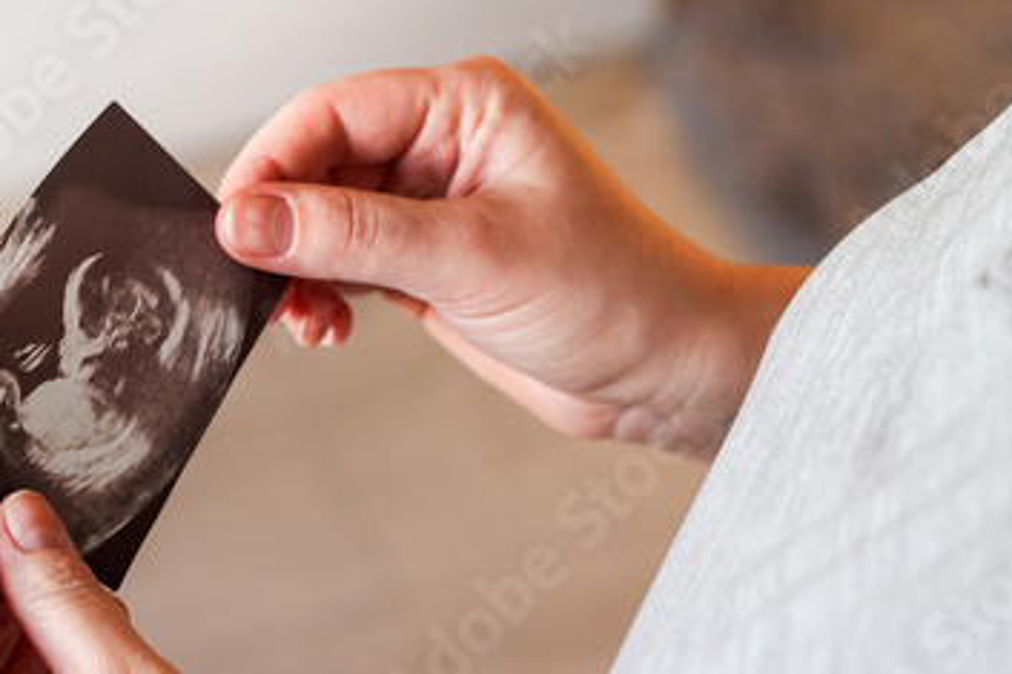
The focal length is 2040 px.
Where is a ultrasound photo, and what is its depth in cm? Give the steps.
Pixel: (93, 339)
Opposite edges: (47, 494), (156, 144)
Span in the image = √((156 - 47)² + (494 - 144)²) = 367 px
Actual span ≈ 9.3 cm
Depth = focal length · actual span / span in the image = 2040 · 9.3 / 367 = 51.7 cm
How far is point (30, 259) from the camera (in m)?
0.508
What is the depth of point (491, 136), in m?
0.577
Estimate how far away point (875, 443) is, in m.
0.401
